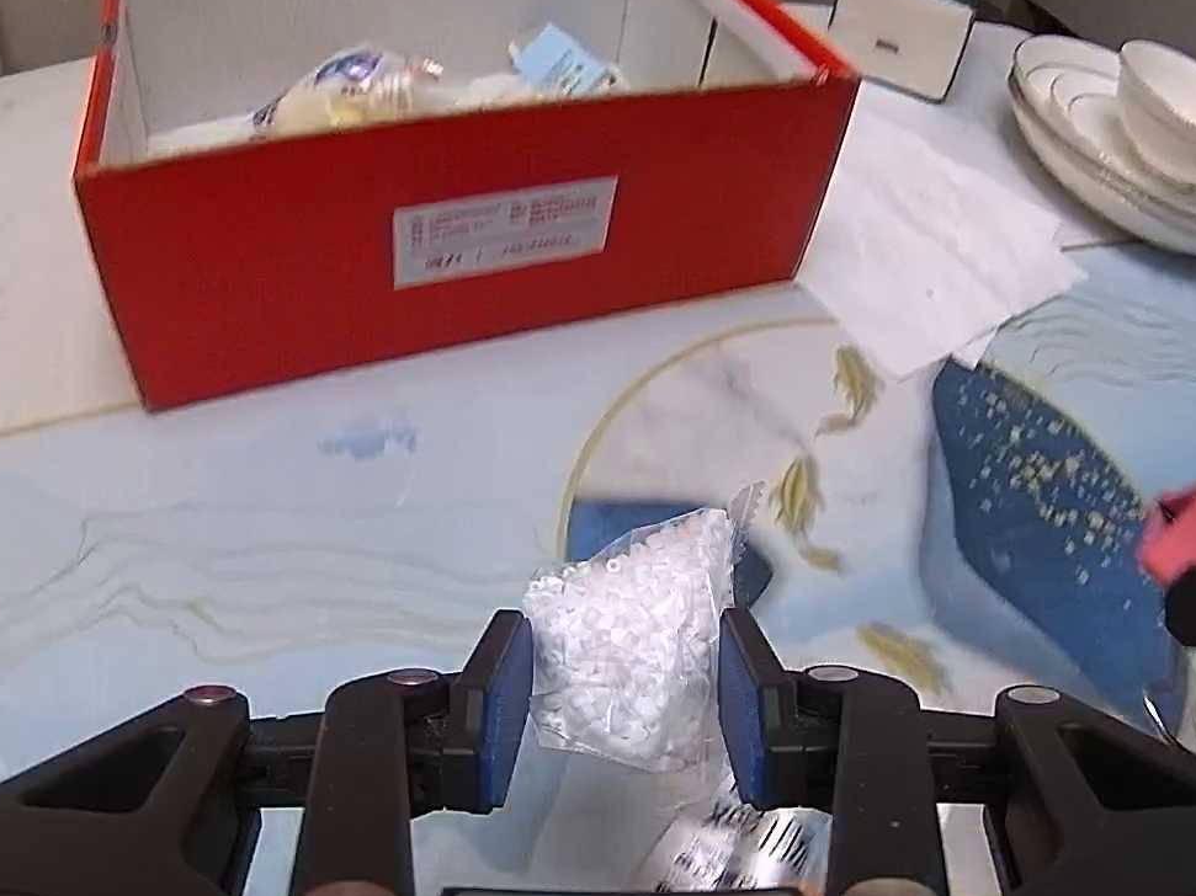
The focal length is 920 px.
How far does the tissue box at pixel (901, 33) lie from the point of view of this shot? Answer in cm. It's roughly 52.8 centimetres from the lens.
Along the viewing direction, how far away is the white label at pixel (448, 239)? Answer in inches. Approximately 12.2 inches.
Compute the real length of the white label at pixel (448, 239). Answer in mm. It's 78 millimetres long.
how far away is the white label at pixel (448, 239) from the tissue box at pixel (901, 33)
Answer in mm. Roughly 368 millimetres in a straight line.
